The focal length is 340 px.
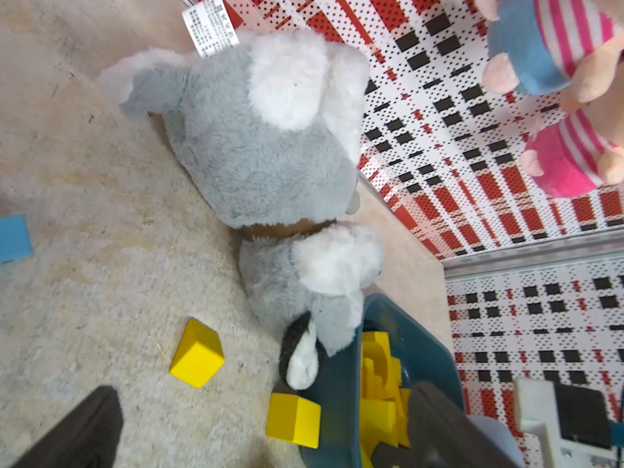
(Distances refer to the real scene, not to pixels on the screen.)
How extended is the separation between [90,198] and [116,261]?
0.136 ft

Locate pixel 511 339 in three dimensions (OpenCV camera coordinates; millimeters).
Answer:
(374, 185, 736)

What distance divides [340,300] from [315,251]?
0.123 ft

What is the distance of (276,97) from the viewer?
207 mm

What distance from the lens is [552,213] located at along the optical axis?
666 mm

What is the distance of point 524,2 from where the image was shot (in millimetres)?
300

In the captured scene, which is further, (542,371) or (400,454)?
(542,371)

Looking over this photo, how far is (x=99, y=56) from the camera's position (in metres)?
0.224

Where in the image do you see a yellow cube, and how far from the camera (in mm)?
(293, 419), 273 mm

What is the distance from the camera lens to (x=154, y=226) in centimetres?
23.5

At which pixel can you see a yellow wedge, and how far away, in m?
(197,353), 0.227 m

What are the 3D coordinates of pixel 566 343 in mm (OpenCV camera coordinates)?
(437, 176, 687)

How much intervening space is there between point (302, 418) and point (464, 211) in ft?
1.718

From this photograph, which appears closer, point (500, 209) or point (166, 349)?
point (166, 349)

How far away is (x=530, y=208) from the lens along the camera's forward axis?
0.661m

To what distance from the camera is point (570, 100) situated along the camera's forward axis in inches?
17.33

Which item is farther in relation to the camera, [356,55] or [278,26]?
[278,26]

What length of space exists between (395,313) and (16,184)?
0.340 metres

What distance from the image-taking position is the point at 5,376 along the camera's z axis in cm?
15.2
